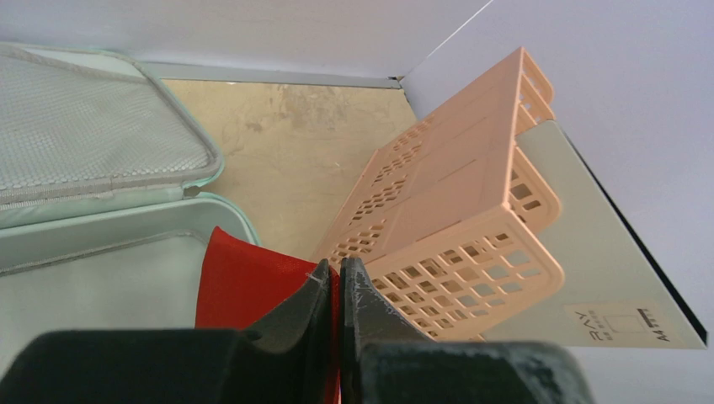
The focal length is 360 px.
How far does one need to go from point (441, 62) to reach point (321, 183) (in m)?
0.432

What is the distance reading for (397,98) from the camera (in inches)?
30.09

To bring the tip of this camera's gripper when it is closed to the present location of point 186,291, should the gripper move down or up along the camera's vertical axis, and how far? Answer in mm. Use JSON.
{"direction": "down", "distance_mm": 56}

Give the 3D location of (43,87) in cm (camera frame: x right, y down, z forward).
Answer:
(-26.4, -9.7, 29.6)

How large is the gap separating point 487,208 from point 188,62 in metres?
0.411

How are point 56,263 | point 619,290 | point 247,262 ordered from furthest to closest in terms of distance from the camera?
point 619,290 → point 56,263 → point 247,262

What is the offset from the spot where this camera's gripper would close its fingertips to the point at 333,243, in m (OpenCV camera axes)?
(-0.026, 0.020, 0.277)

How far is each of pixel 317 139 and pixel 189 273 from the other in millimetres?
280

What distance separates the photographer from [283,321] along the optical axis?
84mm

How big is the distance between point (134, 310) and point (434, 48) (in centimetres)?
70.8

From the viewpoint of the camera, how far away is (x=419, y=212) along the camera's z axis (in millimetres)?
311

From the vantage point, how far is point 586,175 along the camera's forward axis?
0.277 m

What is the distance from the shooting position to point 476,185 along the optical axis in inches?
10.59

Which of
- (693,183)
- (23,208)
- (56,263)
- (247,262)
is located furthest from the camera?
(693,183)

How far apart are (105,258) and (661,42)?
76.0 centimetres

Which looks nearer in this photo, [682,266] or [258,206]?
[258,206]

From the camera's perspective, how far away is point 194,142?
33.0 centimetres

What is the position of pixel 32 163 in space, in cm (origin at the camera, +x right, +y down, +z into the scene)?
(-21.9, -2.8, 23.7)

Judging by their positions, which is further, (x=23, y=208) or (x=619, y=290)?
(x=619, y=290)

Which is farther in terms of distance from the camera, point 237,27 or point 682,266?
point 682,266

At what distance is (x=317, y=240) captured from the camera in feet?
1.543

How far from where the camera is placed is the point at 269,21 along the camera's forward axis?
45.0 centimetres

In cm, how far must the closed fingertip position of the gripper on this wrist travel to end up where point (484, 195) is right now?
14.1

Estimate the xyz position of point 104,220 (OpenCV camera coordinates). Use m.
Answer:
(-0.182, 0.010, 0.253)

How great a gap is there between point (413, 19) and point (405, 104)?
19.3 cm

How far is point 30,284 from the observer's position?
26.7 centimetres

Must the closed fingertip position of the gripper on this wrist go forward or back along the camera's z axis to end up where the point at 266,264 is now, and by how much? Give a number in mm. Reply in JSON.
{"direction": "forward", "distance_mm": 25}
